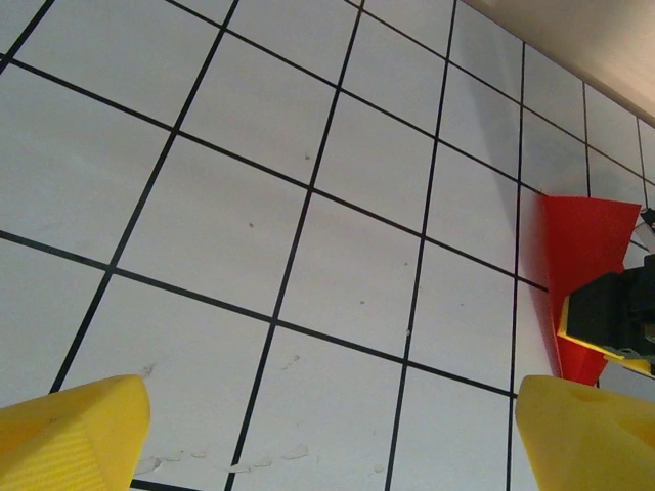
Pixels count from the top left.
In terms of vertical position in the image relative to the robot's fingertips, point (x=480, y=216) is further up.
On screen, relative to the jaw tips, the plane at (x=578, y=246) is higher.
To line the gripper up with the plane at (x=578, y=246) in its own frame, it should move 22.7 centimeters right and 8.8 centimeters down.
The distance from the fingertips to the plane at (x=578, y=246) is 35.6 centimeters.
